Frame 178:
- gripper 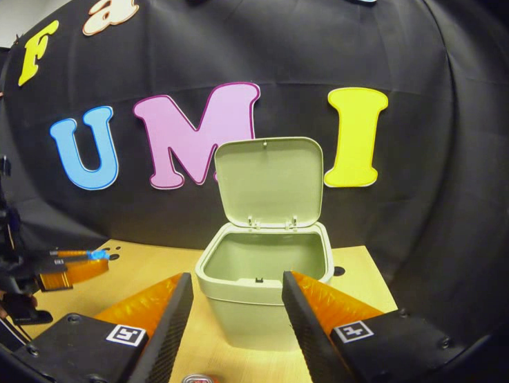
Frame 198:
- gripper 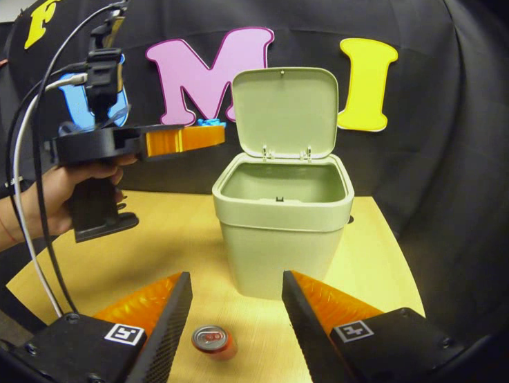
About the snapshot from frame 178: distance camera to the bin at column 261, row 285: 10 in
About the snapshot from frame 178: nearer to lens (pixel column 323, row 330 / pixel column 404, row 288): Pixel column 323, row 330
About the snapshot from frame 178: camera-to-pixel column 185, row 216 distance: 26 in
